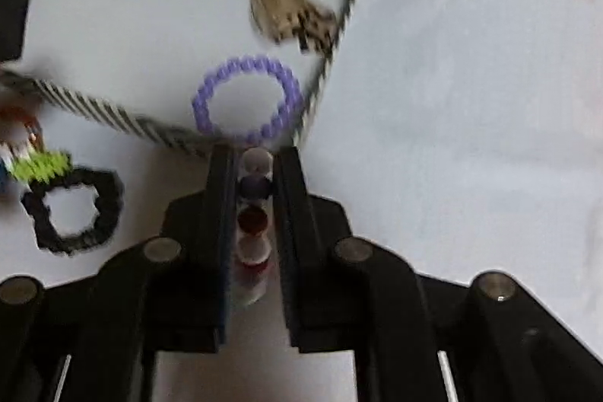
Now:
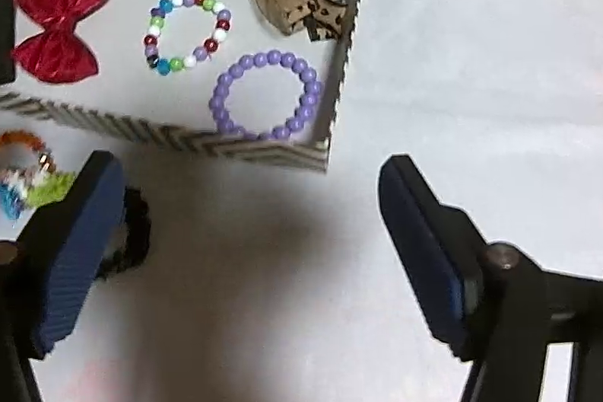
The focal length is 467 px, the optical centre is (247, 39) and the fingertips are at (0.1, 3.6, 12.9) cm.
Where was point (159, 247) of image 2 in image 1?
[123, 231]
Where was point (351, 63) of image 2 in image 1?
[332, 77]
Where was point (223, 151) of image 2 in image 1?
[195, 149]
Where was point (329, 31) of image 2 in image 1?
[318, 43]
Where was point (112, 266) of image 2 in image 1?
[76, 243]
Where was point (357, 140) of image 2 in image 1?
[324, 154]
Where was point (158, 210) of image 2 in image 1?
[128, 197]
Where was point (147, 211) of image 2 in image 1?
[118, 195]
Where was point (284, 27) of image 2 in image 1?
[273, 34]
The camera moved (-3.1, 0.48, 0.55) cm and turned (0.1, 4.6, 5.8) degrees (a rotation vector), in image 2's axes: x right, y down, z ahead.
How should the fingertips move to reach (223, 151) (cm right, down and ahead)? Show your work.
Match in image 1: (195, 149)
Lens distortion: small
With the camera's turn undone = (195, 149) rotated by (-0.1, -4.6, -5.8) degrees = (168, 158)
Shift in x = 168 - 223 = -55 px
Pixels from centre = 168 - 247 = -79 px
Depth = (focal length * move right - pixels from centre * move ahead) / shift = (467 * (-3.1) - (-79) * 0.55) / (-55) = (-1447.7 - (-43.45)) / (-55) = -1404.25 / (-55) = 25.5 cm
Right of the camera ~ -1.3 cm
Down from the camera ~ 6.3 cm
From the fingertips = (right, down, depth) - fingertips = (-1.3, 6.3, 25.5) - (0.1, 3.6, 12.9) = (-1.4, 2.7, 12.6) cm
Would closing now pinch that exact spot? no
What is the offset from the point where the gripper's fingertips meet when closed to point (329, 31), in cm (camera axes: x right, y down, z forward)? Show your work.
Match in image 1: (318, 43)
Lens distortion: small
With the camera's turn undone = (318, 43) rotated by (-0.1, -4.6, -5.8) degrees = (280, 39)
Shift in x = 280 - 329 = -49 px
Pixels from centre = 280 - 247 = 33 px
Depth = (focal length * move right - pixels from centre * move ahead) / shift = (467 * (-3.1) - 33 * 0.55) / (-49) = (-1447.7 - 18.15) / (-49) = -1465.85 / (-49) = 29.9 cm
Right of the camera = (x - centre x) * depth / focal length = (329 - 247) * 29.9 / 467 = 5.3 cm
Down from the camera = (y - centre y) * depth / focal length = (31 - 39) * 29.9 / 467 = -0.5 cm
From the fingertips = (right, down, depth) - fingertips = (5.3, -0.5, 29.9) - (0.1, 3.6, 12.9) = (5.2, -4.1, 17.0) cm
Would closing now pinch that exact spot? no
